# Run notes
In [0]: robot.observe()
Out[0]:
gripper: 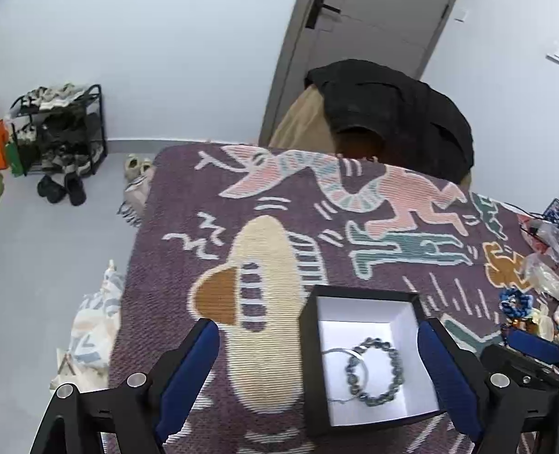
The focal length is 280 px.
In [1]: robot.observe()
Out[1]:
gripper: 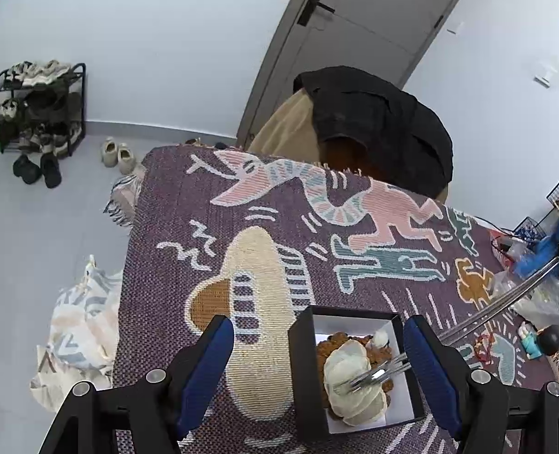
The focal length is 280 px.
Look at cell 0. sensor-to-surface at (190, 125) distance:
1.6 metres
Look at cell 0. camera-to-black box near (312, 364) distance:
0.2 metres
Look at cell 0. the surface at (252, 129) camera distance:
1.7 metres
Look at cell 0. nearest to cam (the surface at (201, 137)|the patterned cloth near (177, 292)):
the patterned cloth near (177, 292)
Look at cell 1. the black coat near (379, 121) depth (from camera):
0.6 metres
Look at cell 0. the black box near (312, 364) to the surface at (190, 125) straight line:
1.7 metres
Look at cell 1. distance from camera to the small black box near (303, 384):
0.2 metres
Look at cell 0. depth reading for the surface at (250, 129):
1.7 metres
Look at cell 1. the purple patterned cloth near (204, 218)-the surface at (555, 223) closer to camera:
the purple patterned cloth near (204, 218)
